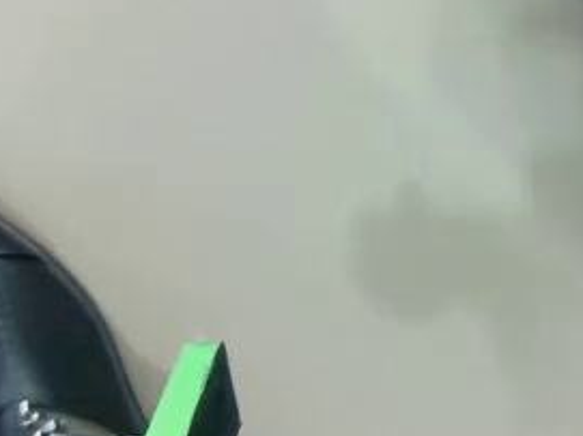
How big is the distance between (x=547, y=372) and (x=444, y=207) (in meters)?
0.082

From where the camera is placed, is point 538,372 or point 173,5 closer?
point 538,372

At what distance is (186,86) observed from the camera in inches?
13.17

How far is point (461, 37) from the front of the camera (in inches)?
12.01

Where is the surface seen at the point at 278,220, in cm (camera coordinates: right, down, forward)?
(-0.6, 0.1, 32.9)

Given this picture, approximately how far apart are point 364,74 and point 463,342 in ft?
0.388

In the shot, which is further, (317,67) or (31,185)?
(31,185)

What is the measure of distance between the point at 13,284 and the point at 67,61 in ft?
0.341

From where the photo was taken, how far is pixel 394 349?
32.1 cm

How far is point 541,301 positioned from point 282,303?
0.353 feet

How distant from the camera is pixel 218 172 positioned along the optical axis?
0.334 m

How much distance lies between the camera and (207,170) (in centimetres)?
33.5

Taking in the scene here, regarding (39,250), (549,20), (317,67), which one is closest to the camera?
(549,20)

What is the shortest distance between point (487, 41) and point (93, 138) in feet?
0.586

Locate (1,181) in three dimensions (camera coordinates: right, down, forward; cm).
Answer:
(-14.1, -1.5, 36.1)

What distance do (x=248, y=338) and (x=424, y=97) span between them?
0.127m

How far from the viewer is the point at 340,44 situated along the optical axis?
31.7 centimetres

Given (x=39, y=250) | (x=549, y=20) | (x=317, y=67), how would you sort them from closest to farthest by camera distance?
(x=549, y=20) → (x=317, y=67) → (x=39, y=250)

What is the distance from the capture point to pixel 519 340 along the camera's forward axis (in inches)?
12.15

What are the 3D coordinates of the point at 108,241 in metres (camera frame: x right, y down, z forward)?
(-0.083, 0.012, 0.349)

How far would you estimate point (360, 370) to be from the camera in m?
0.325

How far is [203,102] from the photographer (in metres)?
0.333

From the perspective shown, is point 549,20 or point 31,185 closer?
point 549,20
